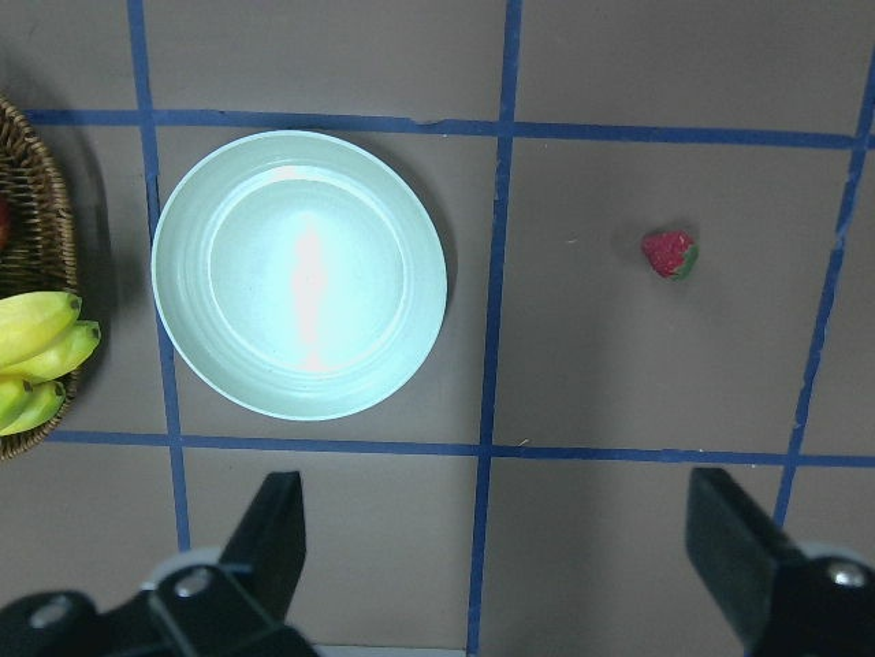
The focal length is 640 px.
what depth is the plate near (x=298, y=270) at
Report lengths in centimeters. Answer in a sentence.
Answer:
The plate near (x=298, y=270) lies at roughly 44.5 centimeters from the camera.
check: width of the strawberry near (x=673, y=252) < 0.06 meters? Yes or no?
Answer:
Yes
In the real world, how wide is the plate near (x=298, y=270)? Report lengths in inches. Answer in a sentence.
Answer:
The real width of the plate near (x=298, y=270) is roughly 7.7 inches.
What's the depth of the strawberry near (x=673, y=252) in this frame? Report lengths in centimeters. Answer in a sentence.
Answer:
The camera sees the strawberry near (x=673, y=252) at a depth of 42.2 centimeters.
